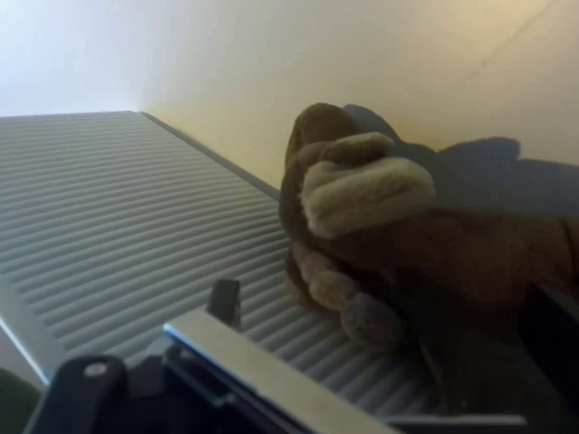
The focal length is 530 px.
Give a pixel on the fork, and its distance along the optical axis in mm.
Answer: Not in view.
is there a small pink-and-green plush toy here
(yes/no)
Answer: No.
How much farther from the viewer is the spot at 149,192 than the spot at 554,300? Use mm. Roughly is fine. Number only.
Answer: 123
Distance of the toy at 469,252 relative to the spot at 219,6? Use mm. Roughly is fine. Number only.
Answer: 195
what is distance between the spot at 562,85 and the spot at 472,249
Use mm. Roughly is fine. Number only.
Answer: 70
